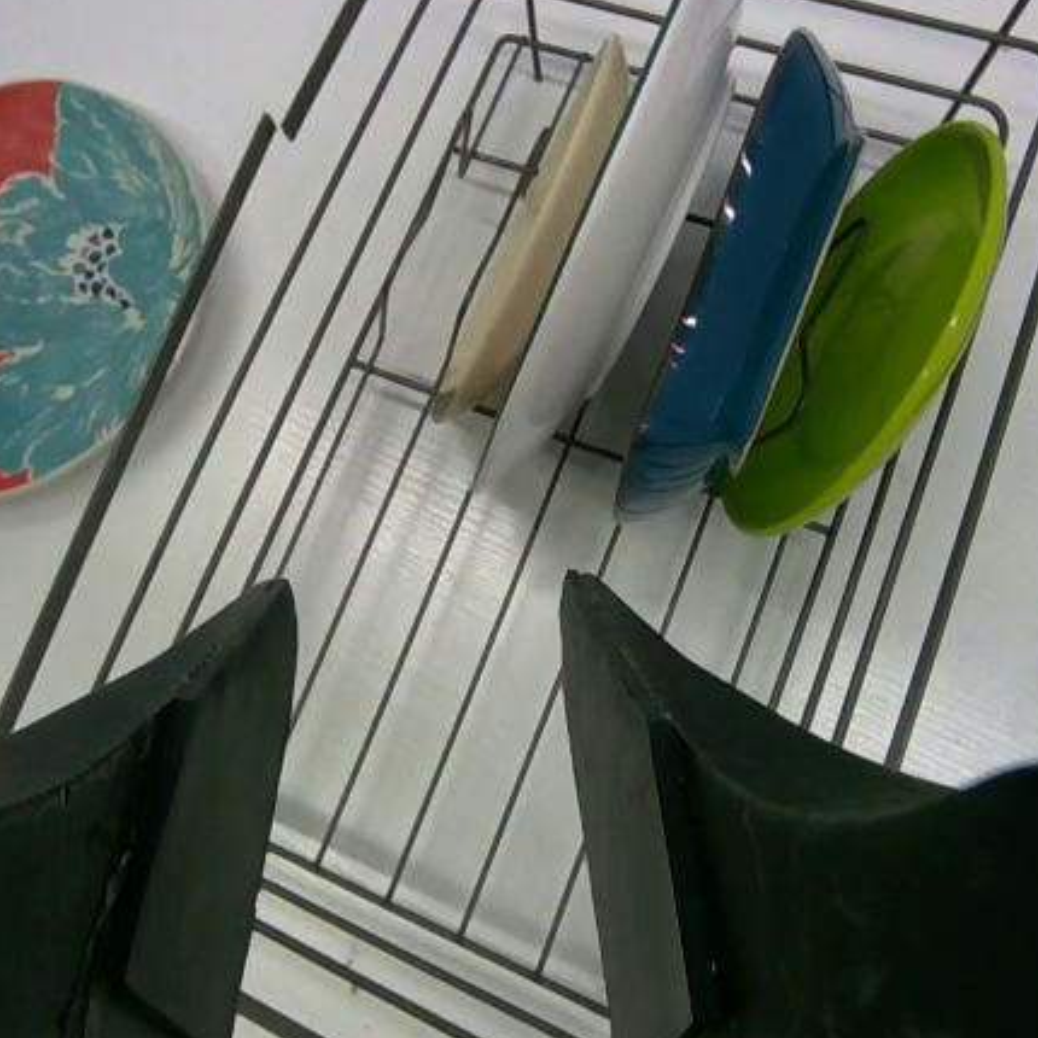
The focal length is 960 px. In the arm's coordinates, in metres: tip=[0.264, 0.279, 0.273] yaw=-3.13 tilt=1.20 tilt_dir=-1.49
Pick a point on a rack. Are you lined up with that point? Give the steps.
Rack: at (426, 884)
Where the gripper would land if it went straight down: (546, 714)
Offset right in the image ≈ -0.048 m
Offset up in the image ≈ -0.062 m
Image right, in the arm's axes = (cos(yaw), sin(yaw)) = (cos(-3.13), sin(-3.13)) = (-1.000, -0.012)
Image up, in the arm's axes = (-sin(yaw), cos(yaw)) = (0.012, -1.000)
Move = offset right × image right + offset up × image up = -0.048 × (-1.000, -0.012) + (-0.062) × (0.012, -1.000) = (0.047, 0.063) m
Goal = tip + move = (0.264, 0.279) + (0.047, 0.063) = (0.311, 0.342) m
Length of the move = √(0.047² + 0.063²) = 0.079 m
Lined up (within 0.02 m)? 0.079 ≥ 0.02, so no
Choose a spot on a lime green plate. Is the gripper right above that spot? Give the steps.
Lime green plate: at (904, 281)
Where the gripper would land if it went straight down: (546, 714)
Offset right in the image ≈ 0.126 m
Offset up in the image ≈ 0.128 m
Image right, in the arm's axes = (cos(yaw), sin(yaw)) = (cos(-3.13), sin(-3.13)) = (-1.000, -0.012)
Image up, in the arm's axes = (-sin(yaw), cos(yaw)) = (0.012, -1.000)
Move = offset right × image right + offset up × image up = 0.126 × (-1.000, -0.012) + 0.128 × (0.012, -1.000) = (-0.124, -0.130) m
Goal = tip + move = (0.264, 0.279) + (-0.124, -0.130) = (0.140, 0.149) m
Length of the move = √((-0.124)² + (-0.130)²) = 0.180 m
Lined up (within 0.02 m)? 0.180 ≥ 0.02, so no
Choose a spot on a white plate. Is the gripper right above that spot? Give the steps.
White plate: at (667, 136)
Where the gripper would land if it went straight down: (546, 714)
Offset right in the image ≈ 0.047 m
Offset up in the image ≈ 0.124 m
Image right, in the arm's axes = (cos(yaw), sin(yaw)) = (cos(-3.13), sin(-3.13)) = (-1.000, -0.012)
Image up, in the arm's axes = (-sin(yaw), cos(yaw)) = (0.012, -1.000)
Move = offset right × image right + offset up × image up = 0.047 × (-1.000, -0.012) + 0.124 × (0.012, -1.000) = (-0.046, -0.125) m
Goal = tip + move = (0.264, 0.279) + (-0.046, -0.125) = (0.218, 0.154) m
Length of the move = √((-0.046)² + (-0.125)²) = 0.133 m
Lined up (within 0.02 m)? 0.133 ≥ 0.02, so no
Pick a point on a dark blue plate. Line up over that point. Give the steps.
Dark blue plate: at (797, 160)
Where the gripper would land if it went straight down: (546, 714)
Offset right in the image ≈ 0.086 m
Offset up in the image ≈ 0.135 m
Image right, in the arm's axes = (cos(yaw), sin(yaw)) = (cos(-3.13), sin(-3.13)) = (-1.000, -0.012)
Image up, in the arm's axes = (-sin(yaw), cos(yaw)) = (0.012, -1.000)
Move = offset right × image right + offset up × image up = 0.086 × (-1.000, -0.012) + 0.135 × (0.012, -1.000) = (-0.084, -0.136) m
Goal = tip + move = (0.264, 0.279) + (-0.084, -0.136) = (0.180, 0.143) m
Length of the move = √((-0.084)² + (-0.136)²) = 0.160 m
Lined up before moving (within 0.02 m)? 0.160 ≥ 0.02, so no
